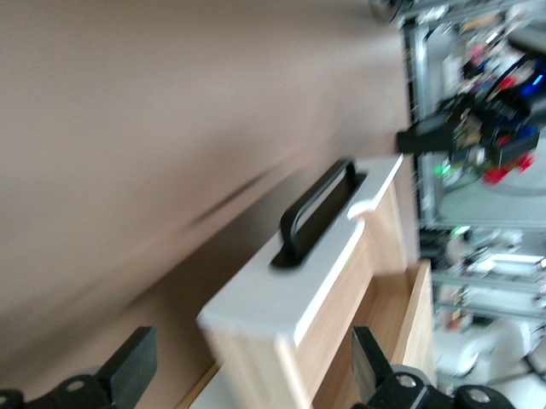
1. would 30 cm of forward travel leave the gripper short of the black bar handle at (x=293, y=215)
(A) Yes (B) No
(B)
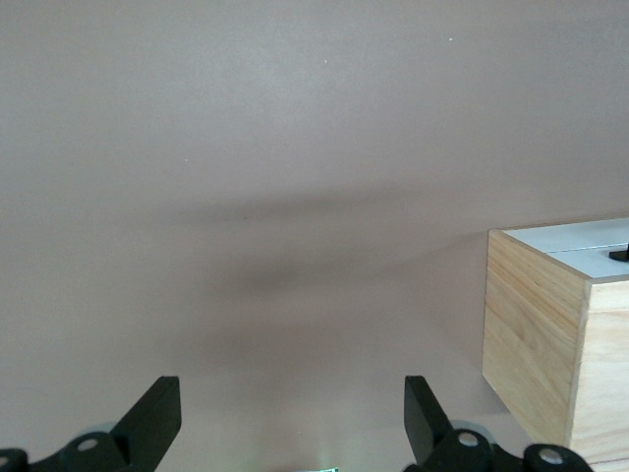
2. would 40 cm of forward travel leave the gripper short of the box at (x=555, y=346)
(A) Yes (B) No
(B)
